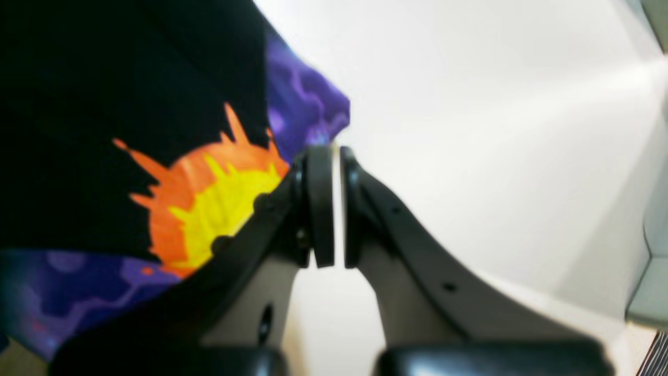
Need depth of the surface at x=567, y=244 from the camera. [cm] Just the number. 31.8
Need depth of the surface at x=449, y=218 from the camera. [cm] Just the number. 26.4
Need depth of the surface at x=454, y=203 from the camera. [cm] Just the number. 26.7
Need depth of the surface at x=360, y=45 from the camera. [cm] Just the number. 23.0
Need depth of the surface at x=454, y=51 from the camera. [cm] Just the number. 26.5
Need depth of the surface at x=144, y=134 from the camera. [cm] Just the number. 16.8
